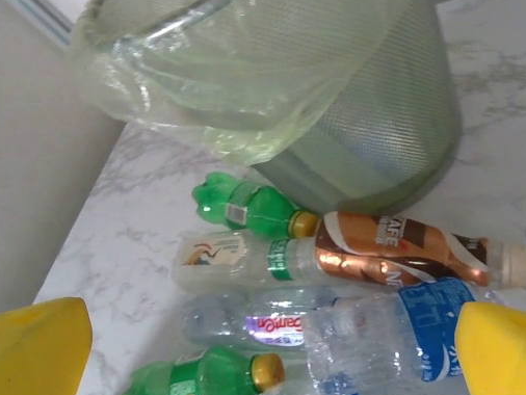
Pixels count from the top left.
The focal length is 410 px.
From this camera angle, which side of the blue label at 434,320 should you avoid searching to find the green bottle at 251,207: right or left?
Right.
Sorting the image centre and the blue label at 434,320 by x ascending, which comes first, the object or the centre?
The centre.
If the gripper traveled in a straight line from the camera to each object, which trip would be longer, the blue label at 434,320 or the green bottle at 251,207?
The green bottle.
